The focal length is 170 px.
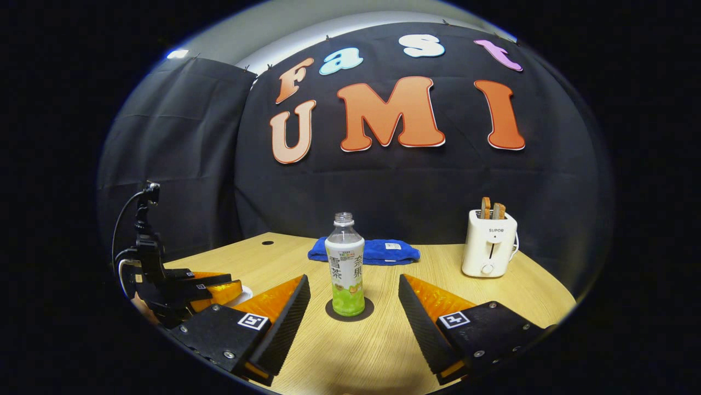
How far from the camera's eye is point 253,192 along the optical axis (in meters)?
0.80

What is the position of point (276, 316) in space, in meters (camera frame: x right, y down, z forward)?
(-0.045, 0.074, 0.071)

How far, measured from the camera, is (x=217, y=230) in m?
0.81

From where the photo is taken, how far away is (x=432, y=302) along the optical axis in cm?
8.7

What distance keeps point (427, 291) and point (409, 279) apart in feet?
0.09

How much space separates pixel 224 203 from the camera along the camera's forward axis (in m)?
0.80

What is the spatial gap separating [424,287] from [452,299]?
3.0 cm

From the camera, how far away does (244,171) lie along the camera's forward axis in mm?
775

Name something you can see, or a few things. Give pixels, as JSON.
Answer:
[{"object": "bottle", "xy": [346, 268]}]

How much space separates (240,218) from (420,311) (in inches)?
43.14

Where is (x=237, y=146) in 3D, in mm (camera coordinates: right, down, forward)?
(-693, -444, 748)

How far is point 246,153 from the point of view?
2.425ft

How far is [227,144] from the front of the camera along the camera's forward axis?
693 mm

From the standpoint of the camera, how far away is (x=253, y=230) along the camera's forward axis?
2.853 ft
